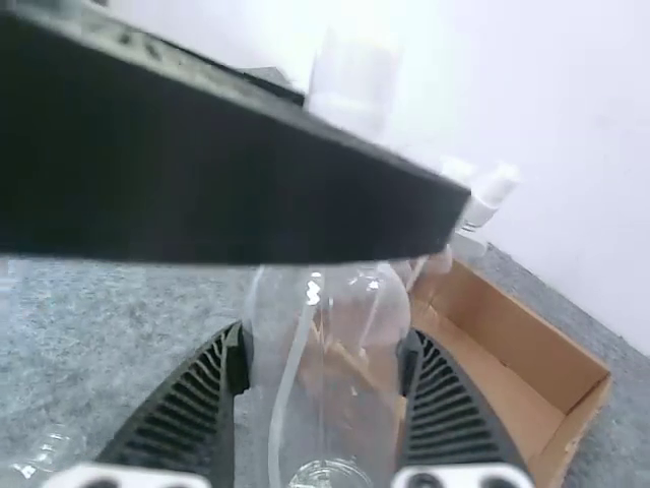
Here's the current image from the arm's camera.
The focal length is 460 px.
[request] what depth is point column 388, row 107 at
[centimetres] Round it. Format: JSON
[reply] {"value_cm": 59}
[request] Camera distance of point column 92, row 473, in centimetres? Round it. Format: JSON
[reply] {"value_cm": 7}
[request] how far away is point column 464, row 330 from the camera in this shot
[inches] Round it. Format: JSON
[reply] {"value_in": 15}
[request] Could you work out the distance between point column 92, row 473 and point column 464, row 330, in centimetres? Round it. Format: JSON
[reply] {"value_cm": 35}
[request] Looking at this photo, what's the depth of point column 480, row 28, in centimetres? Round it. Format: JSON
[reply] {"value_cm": 48}
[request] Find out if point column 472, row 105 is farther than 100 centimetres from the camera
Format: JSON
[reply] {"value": false}
